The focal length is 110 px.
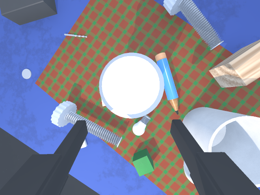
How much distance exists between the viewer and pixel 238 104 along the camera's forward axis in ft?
0.658

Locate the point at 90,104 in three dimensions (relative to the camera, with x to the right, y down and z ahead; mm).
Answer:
(-80, 15, 234)

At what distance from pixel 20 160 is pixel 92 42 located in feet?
4.629

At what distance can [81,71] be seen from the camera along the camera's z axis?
9.25 inches

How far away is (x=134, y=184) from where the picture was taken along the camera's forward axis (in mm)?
227

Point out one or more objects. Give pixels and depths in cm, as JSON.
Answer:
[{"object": "bolt", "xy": [72, 117], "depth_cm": 20.5}, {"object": "mug", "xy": [228, 138], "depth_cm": 19.0}, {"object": "cube", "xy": [143, 162], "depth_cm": 19.5}, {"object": "block", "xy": [239, 67], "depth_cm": 15.3}, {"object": "bulb", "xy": [141, 126], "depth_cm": 20.2}, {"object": "marker", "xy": [167, 80], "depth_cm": 19.6}]

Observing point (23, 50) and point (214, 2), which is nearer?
point (214, 2)

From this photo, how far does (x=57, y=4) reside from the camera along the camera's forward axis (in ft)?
0.785

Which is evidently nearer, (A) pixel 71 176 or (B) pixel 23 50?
(B) pixel 23 50

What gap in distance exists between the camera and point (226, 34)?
20.1cm

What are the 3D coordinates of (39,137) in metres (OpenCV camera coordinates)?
(-0.199, 0.088, 0.251)

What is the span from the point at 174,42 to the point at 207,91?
10.9 centimetres

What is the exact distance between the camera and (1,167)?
107.6 cm

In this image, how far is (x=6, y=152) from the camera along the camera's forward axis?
3.496 ft

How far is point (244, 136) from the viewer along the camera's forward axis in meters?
0.163

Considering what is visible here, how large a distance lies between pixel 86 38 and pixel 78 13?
5.3 centimetres

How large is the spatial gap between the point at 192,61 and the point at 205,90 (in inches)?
2.26

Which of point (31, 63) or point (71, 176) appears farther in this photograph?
point (71, 176)
